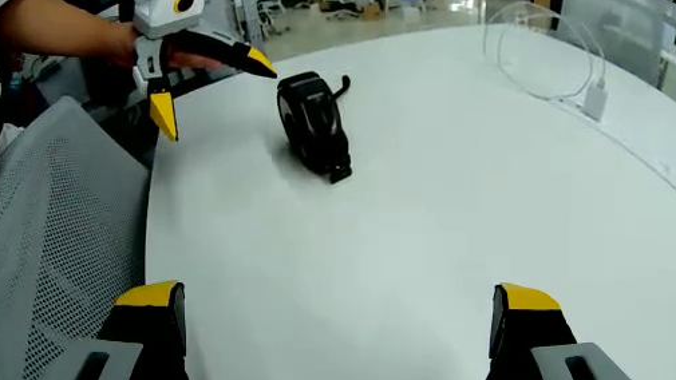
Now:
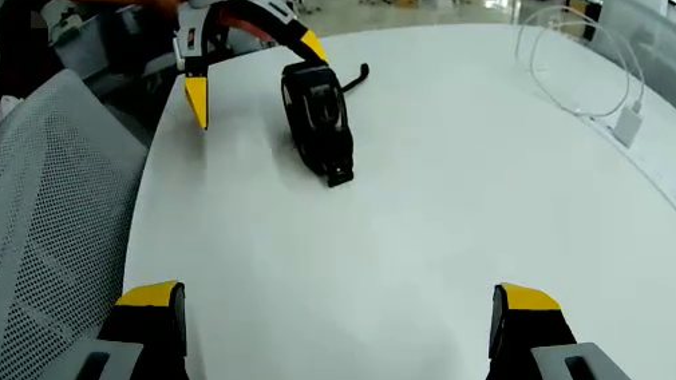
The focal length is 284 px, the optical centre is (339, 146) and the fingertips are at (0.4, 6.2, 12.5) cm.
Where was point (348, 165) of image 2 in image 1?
[346, 162]
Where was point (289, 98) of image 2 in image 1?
[287, 107]
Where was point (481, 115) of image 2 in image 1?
[457, 109]
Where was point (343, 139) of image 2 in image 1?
[339, 141]
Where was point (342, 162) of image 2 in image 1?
[340, 160]
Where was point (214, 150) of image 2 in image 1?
[215, 162]
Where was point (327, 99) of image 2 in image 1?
[323, 105]
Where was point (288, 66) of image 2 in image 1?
[283, 80]
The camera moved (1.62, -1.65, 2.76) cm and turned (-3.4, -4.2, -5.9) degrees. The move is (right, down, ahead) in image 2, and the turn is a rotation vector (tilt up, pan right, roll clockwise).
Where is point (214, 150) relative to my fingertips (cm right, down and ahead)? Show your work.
Match in image 1: (215, 162)
Lens distortion: small
With the camera's turn undone = (215, 162) rotated by (3.4, 4.2, 5.9) degrees = (239, 134)
Shift in x = 239 - 214 = 25 px
Pixels from centre = 239 - 339 = -100 px
Depth = (focal length * move right - pixels from centre * move ahead) / shift = (284 * 1.62 - (-100) * 2.76) / 25 = (460.08 - (-276)) / 25 = 736.08 / 25 = 29.4 cm
Right of the camera ~ -13.9 cm
Down from the camera ~ 0.4 cm
Offset = (right, down, depth) - fingertips = (-13.9, 0.4, 29.4) - (0.4, 6.2, 12.5) = (-14.3, -5.8, 16.9) cm
Is that point where the fingertips would close? no
